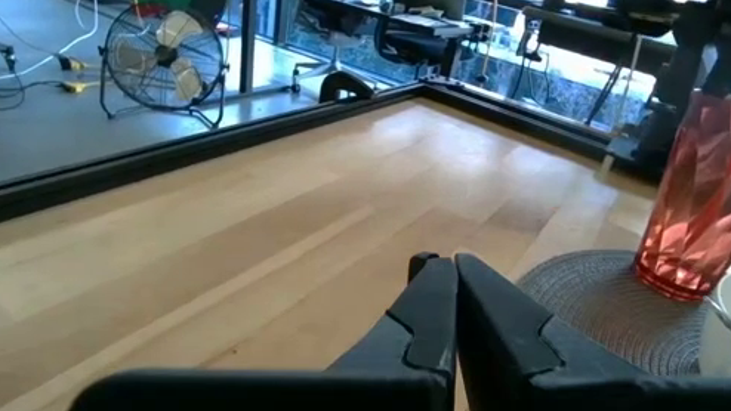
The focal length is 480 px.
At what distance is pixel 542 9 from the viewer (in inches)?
41.49

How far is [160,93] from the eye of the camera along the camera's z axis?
2916 millimetres

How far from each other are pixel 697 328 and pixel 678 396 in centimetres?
39.9

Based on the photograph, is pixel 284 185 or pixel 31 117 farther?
pixel 31 117

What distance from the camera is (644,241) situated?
398 mm

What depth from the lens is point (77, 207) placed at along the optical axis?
1.218ft

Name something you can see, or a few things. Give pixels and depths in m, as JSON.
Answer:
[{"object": "cup", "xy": [725, 192], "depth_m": 0.336}]

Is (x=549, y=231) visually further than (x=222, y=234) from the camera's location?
Yes

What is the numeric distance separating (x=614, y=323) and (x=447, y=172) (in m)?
0.260

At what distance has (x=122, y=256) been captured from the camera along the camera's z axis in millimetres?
331

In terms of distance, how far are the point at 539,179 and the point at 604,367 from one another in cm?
55.8

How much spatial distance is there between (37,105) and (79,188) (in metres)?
2.894

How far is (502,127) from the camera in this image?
0.745 metres

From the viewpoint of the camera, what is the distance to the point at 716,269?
360mm

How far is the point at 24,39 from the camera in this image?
3.598m

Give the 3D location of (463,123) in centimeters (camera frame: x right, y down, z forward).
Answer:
(15.2, -12.6, 72.5)

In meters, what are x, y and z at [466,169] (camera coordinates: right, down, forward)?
(0.123, -0.044, 0.570)

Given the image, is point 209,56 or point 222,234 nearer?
point 222,234
